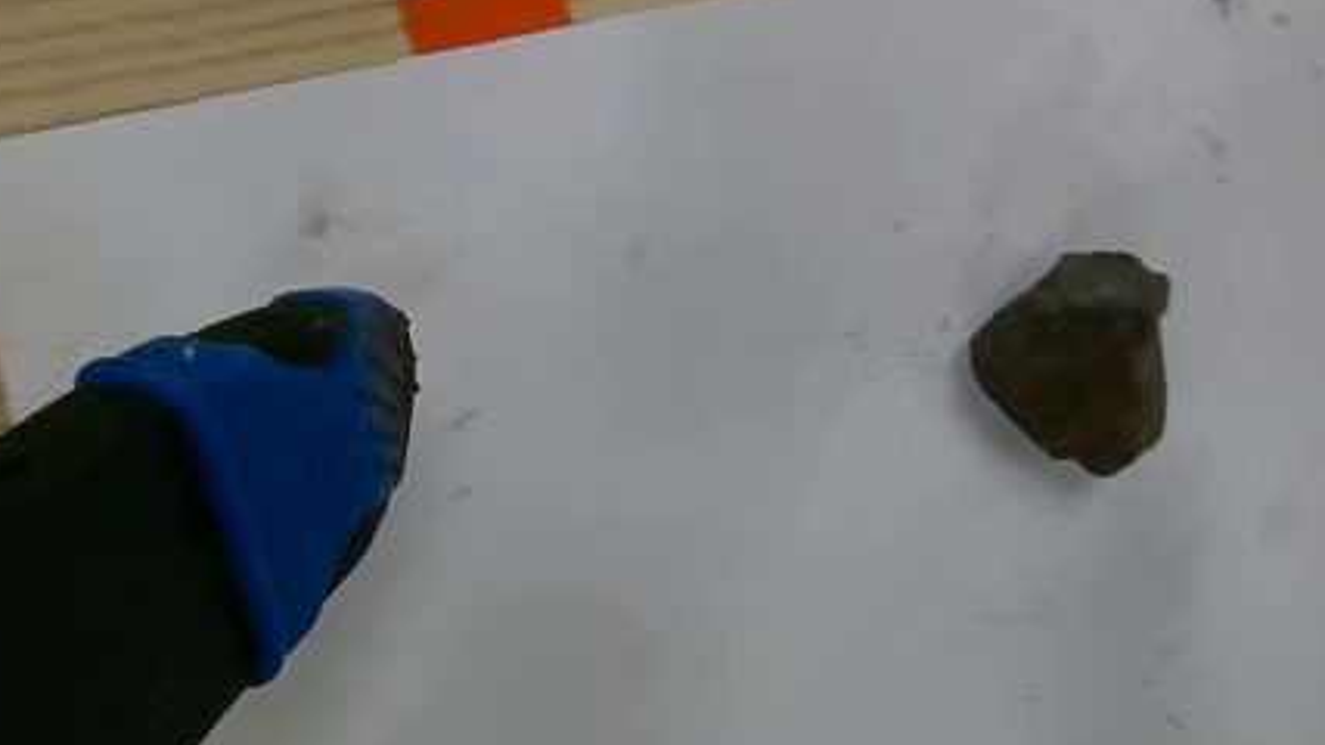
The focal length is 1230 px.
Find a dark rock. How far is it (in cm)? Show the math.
Location: (1065, 355)
Opposite edges: (1021, 428), (1168, 294)
Apparent span = √((1168 - 1021)² + (428 - 294)²) = 199 px
Actual span ≈ 2.4 cm
Depth = focal length · actual span / apparent span = 1230 · 2.4 / 199 = 14.8 cm
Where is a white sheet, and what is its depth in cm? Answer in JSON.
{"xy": [749, 721], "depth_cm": 16.4}
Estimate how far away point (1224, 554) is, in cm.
17.0
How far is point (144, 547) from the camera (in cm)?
8.0
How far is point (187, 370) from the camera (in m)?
0.085
